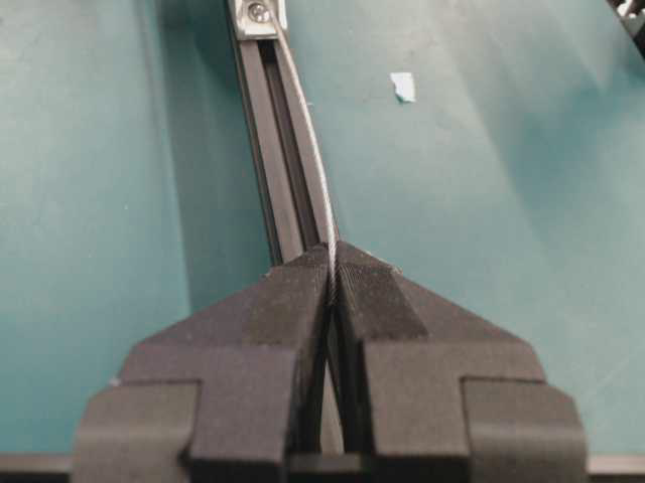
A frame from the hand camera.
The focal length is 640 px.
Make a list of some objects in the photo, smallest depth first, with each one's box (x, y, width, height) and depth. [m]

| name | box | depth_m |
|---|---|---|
| aluminum rail | [231, 15, 112, 438] | 0.207 |
| silver metal bracket | [229, 0, 58, 40] | 0.239 |
| white paper scrap | [390, 72, 26, 32] | 0.290 |

